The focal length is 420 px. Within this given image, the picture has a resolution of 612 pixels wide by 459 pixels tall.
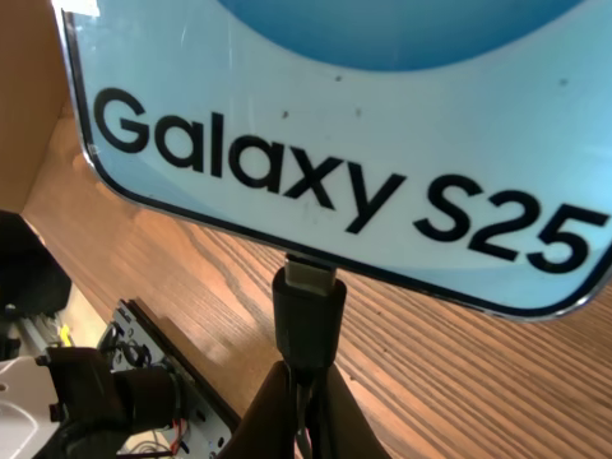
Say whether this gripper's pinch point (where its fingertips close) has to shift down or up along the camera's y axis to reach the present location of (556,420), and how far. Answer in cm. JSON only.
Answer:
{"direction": "down", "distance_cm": 9.2}

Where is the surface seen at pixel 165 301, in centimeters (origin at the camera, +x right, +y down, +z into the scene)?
(-17.2, 8.8, 50.6)

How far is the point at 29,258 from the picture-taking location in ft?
6.545

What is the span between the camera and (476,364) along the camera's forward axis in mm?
304

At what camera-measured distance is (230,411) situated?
419 mm

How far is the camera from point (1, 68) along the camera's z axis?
0.653m

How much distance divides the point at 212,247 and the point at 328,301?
40.6cm

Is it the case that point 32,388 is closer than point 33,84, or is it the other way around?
point 32,388

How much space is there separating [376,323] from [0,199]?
28.87 inches

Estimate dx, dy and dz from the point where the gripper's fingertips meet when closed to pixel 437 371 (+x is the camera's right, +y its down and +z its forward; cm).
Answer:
(10.2, 7.5, 22.3)

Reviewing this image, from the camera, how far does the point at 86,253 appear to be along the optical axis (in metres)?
0.623

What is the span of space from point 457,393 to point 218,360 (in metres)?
0.247

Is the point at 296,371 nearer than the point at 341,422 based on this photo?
No

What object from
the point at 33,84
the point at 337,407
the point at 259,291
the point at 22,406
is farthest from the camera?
the point at 33,84

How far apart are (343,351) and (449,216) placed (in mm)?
334

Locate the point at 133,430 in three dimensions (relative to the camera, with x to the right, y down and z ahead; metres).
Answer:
(-0.154, 0.179, 0.367)

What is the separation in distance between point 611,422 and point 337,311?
0.889 feet

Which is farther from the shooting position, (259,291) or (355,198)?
(259,291)

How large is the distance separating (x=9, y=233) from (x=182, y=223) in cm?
184.8

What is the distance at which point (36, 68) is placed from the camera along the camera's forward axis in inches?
27.01

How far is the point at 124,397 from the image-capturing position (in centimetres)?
37.7

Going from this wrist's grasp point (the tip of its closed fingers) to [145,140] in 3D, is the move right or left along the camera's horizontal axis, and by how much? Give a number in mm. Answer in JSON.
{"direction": "left", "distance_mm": 21}

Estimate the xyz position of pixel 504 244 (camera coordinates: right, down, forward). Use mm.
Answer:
(23, 2, 48)

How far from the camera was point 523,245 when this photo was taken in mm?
47

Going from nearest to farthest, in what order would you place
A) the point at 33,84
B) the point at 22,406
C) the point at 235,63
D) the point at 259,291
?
the point at 235,63, the point at 22,406, the point at 259,291, the point at 33,84

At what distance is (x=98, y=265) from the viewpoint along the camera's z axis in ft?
1.962

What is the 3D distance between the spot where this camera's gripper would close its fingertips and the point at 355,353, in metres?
0.276
